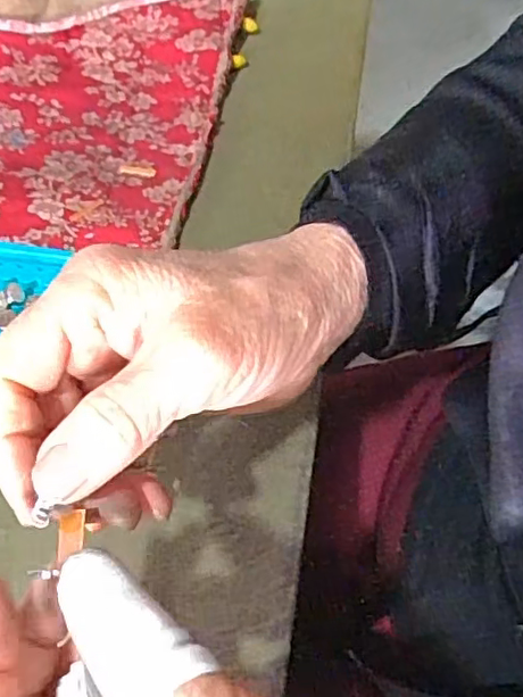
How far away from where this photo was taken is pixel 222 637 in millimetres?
261

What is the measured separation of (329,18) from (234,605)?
1.296 feet

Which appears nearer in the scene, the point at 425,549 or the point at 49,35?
the point at 425,549

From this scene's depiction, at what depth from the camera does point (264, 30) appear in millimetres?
461

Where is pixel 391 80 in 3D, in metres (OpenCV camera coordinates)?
(0.275, -0.595, 1.559)

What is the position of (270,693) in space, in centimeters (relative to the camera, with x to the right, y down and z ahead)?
(0.2, 13.2, 25.2)

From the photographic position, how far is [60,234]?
35.0 cm

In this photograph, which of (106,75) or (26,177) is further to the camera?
(106,75)

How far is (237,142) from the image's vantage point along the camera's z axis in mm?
457

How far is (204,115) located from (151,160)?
48 millimetres

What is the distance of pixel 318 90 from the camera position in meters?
0.461

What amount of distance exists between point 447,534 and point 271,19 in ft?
1.170

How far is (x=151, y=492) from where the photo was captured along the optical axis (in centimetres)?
20.8

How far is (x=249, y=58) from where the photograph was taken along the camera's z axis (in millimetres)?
443

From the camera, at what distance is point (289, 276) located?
207mm

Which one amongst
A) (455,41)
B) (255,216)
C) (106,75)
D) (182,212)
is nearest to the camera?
(182,212)

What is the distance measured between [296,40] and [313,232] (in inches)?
11.56

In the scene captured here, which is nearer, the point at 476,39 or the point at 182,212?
the point at 182,212

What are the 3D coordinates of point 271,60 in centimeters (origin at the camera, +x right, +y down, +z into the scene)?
(0.3, -18.9, 45.1)

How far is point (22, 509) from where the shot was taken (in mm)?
180

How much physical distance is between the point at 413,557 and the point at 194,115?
27.4cm

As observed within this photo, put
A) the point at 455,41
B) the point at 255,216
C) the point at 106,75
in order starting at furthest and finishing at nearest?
the point at 455,41
the point at 255,216
the point at 106,75

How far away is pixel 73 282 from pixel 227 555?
0.479ft
